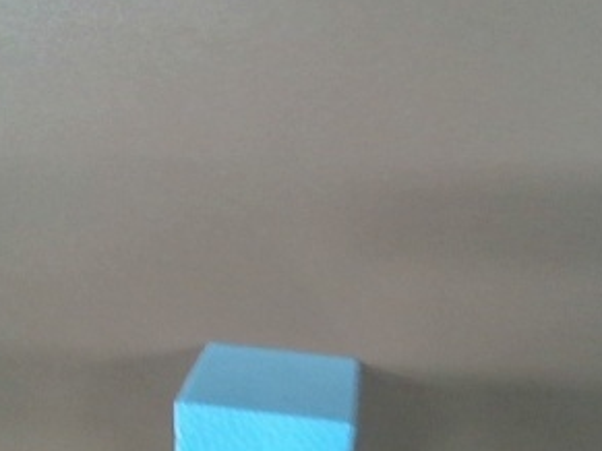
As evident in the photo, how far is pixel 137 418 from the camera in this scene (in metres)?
0.331

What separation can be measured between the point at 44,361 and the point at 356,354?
0.427 ft

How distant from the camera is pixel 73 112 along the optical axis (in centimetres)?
30.8

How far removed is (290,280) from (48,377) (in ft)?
0.366

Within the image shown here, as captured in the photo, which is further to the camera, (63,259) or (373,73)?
(63,259)

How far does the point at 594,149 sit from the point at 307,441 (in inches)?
5.81

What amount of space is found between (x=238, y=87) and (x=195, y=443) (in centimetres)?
13.1

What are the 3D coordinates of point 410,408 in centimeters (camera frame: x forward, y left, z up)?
(32.1, -4.3, -7.3)

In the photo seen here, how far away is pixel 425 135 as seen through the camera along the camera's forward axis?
30.0cm

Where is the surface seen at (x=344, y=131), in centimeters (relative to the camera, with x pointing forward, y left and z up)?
(30.2, -1.6, 3.5)

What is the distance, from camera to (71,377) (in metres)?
0.329

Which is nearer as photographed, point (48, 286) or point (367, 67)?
point (367, 67)

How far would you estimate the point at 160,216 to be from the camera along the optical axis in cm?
31.3

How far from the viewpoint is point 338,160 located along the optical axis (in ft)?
0.999

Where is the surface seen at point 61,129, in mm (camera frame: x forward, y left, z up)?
(309, 94, 38)

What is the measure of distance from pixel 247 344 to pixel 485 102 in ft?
0.428

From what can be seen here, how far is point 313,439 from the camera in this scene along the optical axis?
0.261 meters

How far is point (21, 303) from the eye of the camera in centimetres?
32.4

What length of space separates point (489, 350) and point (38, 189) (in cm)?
18.9

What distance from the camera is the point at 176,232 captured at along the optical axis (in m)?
0.314

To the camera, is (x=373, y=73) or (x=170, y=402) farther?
(x=170, y=402)
